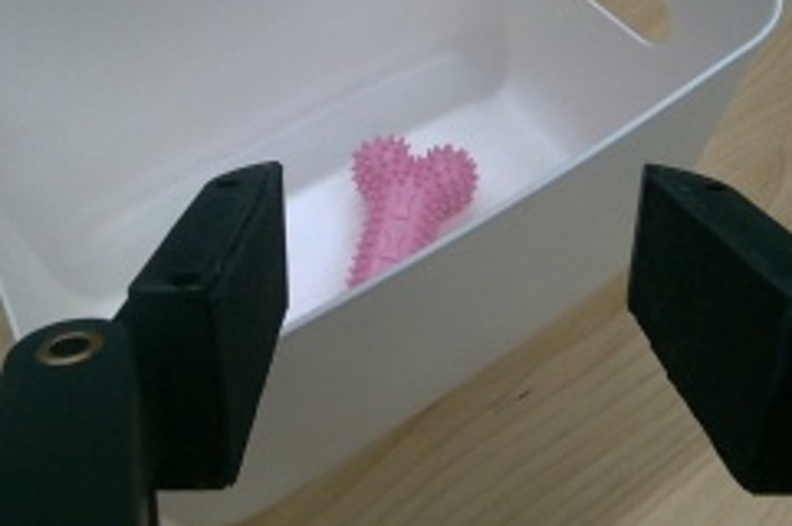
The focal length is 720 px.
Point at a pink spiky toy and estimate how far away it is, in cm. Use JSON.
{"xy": [409, 198], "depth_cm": 30.7}
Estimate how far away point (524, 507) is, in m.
0.27
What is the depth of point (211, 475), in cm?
7.6
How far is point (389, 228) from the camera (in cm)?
30.0
